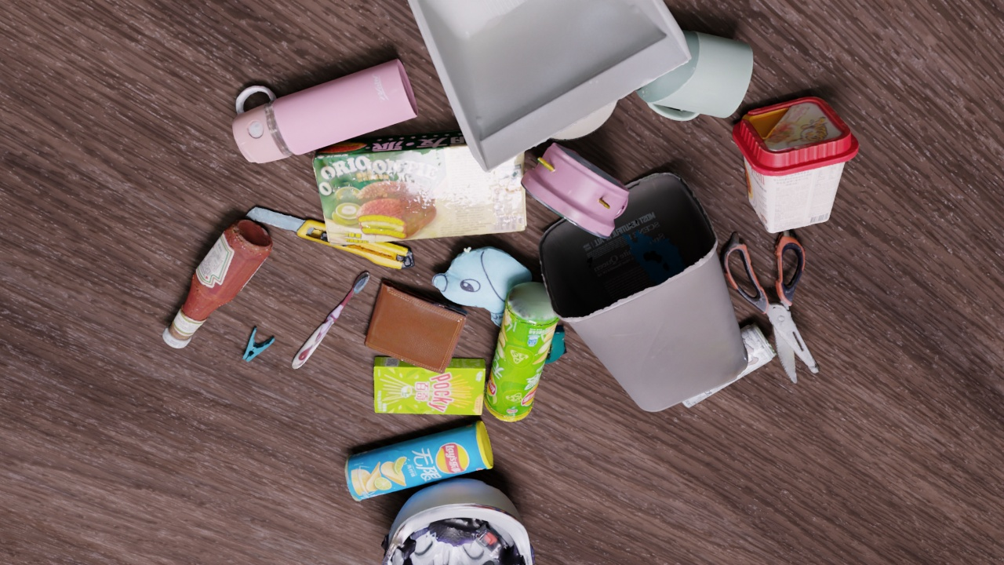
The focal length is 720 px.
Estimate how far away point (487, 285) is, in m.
0.913
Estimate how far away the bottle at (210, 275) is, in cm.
90.9
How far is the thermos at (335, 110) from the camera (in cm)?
80.0
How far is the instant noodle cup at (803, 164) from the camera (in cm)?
84.8
